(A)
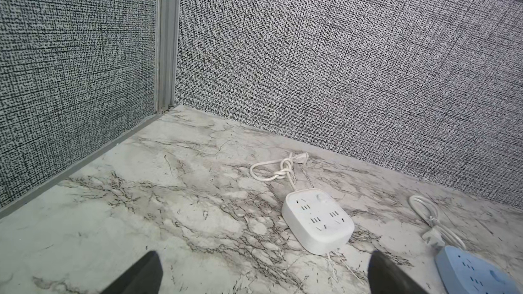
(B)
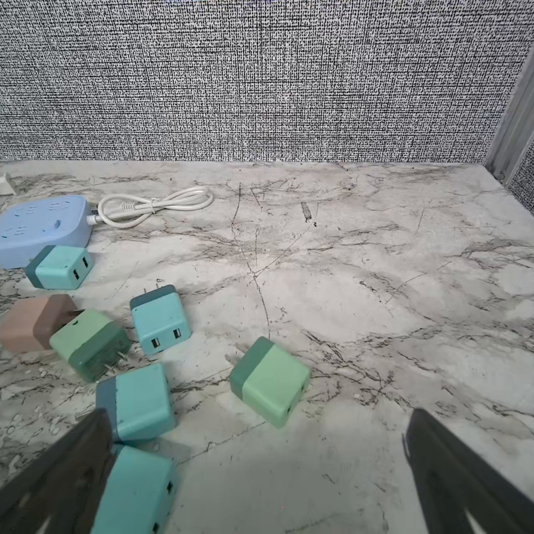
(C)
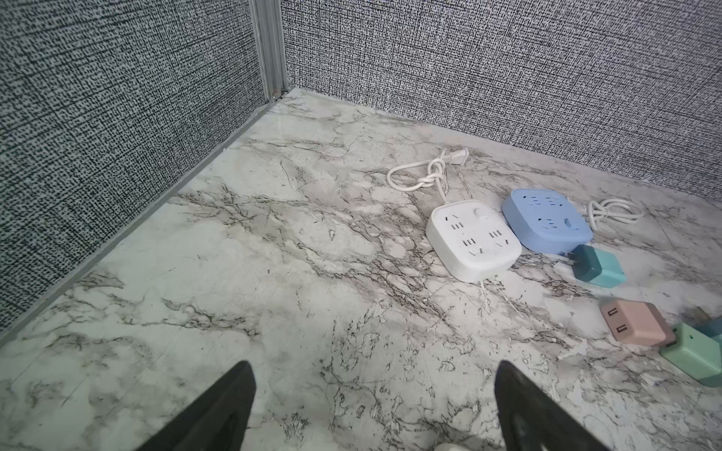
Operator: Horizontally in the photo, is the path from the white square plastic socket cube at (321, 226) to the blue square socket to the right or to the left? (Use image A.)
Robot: right
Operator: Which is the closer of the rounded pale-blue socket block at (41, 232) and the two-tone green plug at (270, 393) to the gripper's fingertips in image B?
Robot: the two-tone green plug
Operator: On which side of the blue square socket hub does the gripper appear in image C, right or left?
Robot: left
